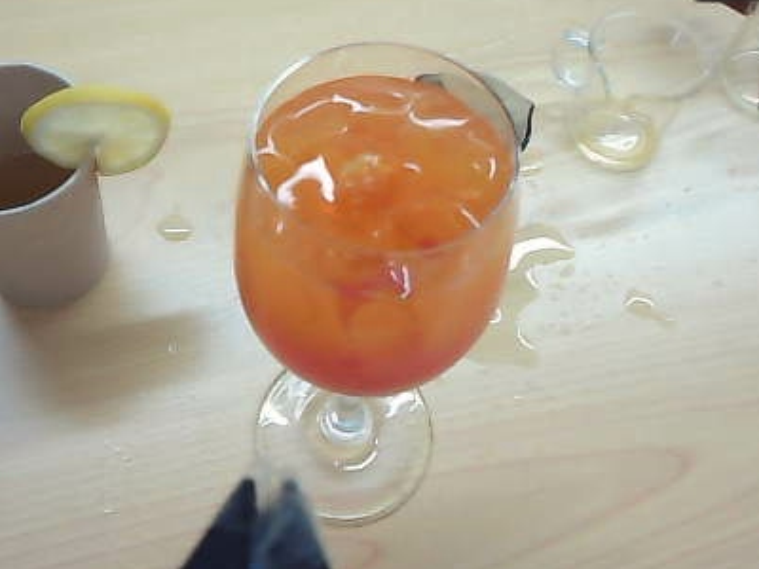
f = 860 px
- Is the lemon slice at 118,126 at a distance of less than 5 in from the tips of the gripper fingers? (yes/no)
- No
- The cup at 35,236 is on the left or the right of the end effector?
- Left
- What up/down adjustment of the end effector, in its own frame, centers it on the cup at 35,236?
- 10.3 cm down
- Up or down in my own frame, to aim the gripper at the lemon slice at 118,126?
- Down
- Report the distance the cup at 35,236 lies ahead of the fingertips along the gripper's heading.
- 21.2 cm
